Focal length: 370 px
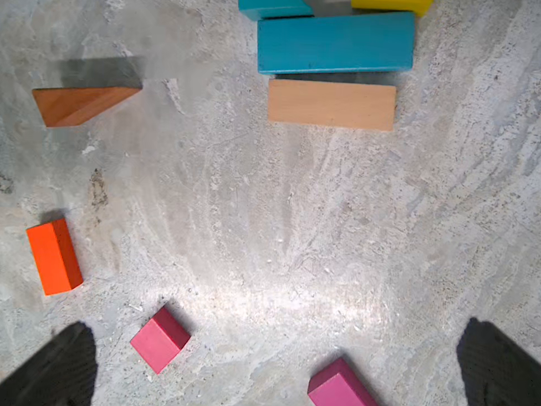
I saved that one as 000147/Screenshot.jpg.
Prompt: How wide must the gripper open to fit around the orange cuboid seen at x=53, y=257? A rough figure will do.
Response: Approximately 29 mm

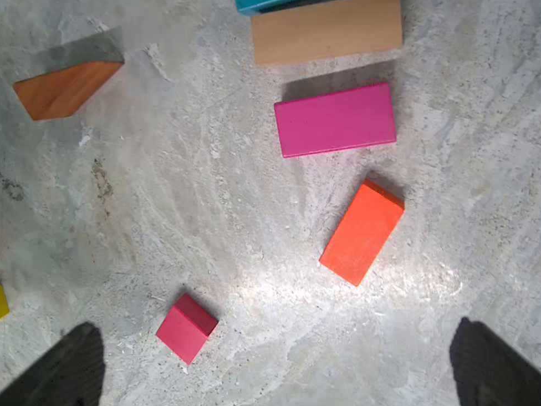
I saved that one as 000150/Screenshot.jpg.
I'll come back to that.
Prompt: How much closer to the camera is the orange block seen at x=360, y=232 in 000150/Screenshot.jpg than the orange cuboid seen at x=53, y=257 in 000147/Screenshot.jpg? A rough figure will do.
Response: 73 mm

